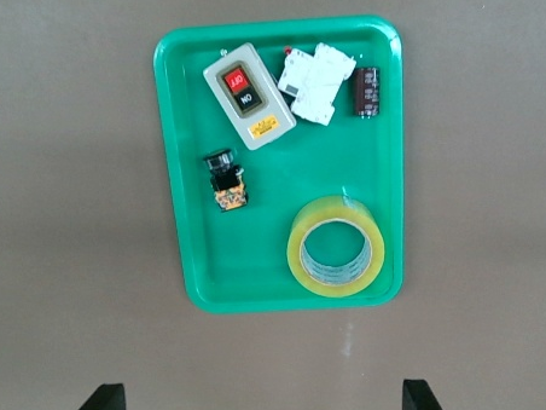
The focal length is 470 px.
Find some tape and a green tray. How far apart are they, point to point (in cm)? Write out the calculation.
Tape: at (347, 279), depth ≈ 54.8 cm
Green tray: at (232, 250), depth ≈ 58.5 cm
Difference across the image ≈ 14.2 cm
Depth difference = 58.5 − 54.8 = 3.7 cm
Total distance = √(difference across the image² + depth difference²) = √(14.2² + 3.7²) = 14.7 cm
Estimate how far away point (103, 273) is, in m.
0.60
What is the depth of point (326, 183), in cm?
55.7
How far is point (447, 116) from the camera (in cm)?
53.2
